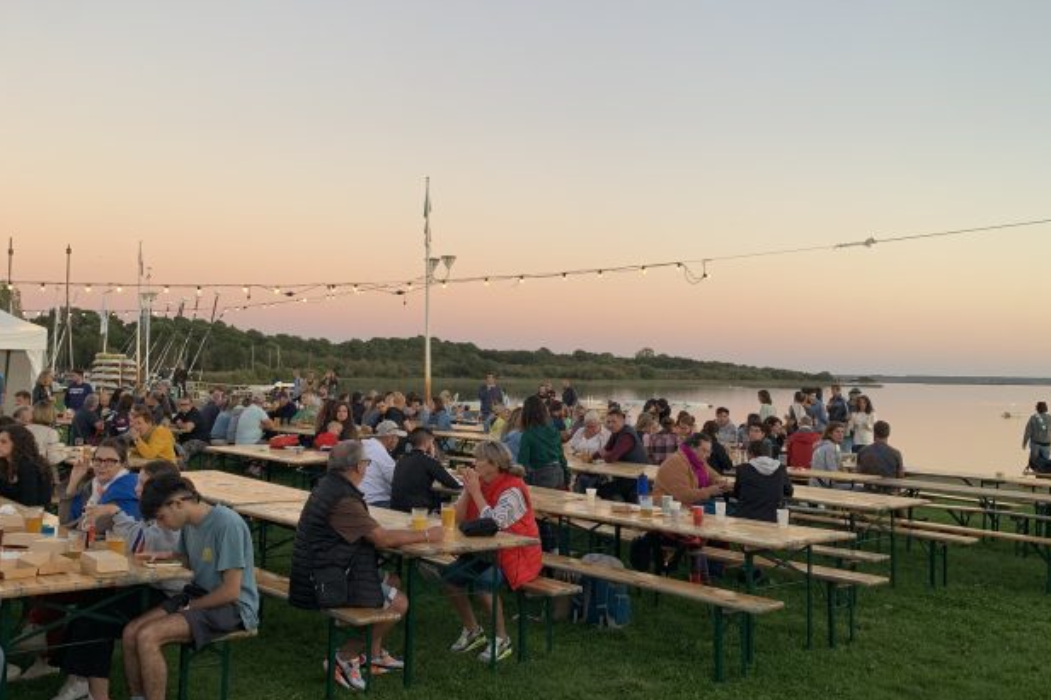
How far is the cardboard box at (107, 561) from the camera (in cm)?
388.7
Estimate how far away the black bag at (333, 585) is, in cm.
461.7
